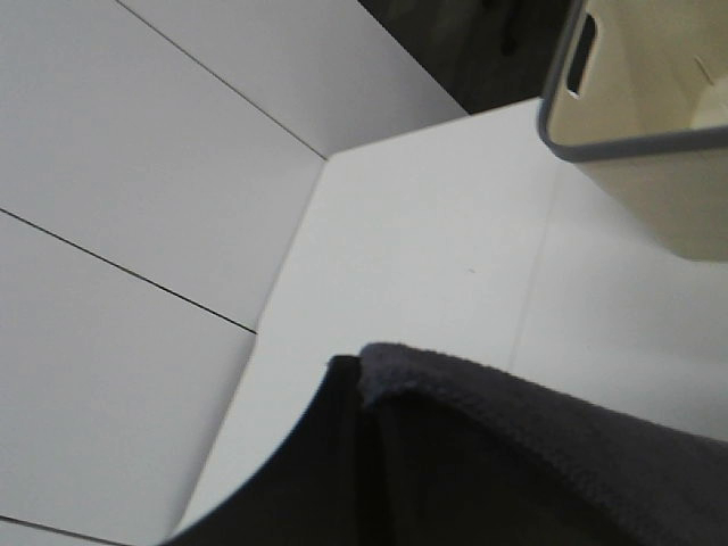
Query: Is the surface at 200,85 more in the foreground than the surface at 18,46? Return a boolean.
Result: false
Query: Tell me how far into the scene the surface at 518,263 sits, measured from the camera. Give it in cm. No need to be exact. Answer in a sentence.
Result: Its depth is about 71 centimeters.
Query: What distance is the surface at 127,448 from the camera at in cm? No need to be exact. Tell me briefly.
Result: Roughly 96 centimeters from the viewpoint.
Query: Give me the range from the camera to the surface at 251,258. Give it in cm. No need to be exact. Tell me briefly.
Result: Somewhere near 113 centimeters.
Query: I need to know: is the surface at 336,197 over 70 centimeters from the camera? Return a boolean.
Result: true
Query: depth of the surface at 233,206
Give it in cm. No need to be exact. Tell me briefly.
Result: About 112 centimeters from the camera.
